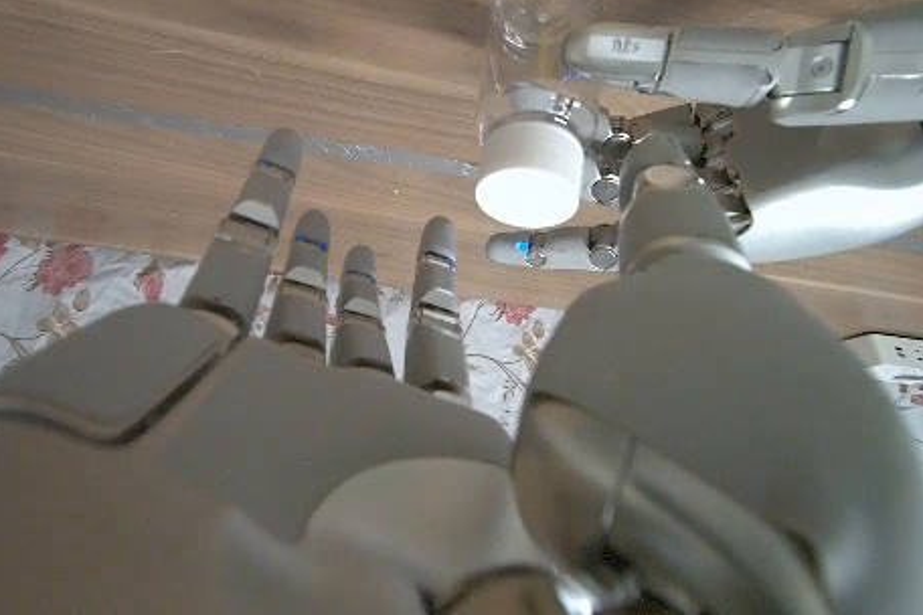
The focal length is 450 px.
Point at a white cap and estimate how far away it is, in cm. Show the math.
Location: (533, 160)
Edges: (482, 165), (580, 182)
Span in pixels = √((580 - 482)² + (182 - 165)²) = 99 px
Physical span ≈ 3.3 cm
Depth = focal length · physical span / span in pixels = 450 · 3.3 / 99 = 15.0 cm
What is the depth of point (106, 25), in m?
0.277
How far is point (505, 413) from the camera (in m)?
0.585
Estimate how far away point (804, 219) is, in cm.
16.9
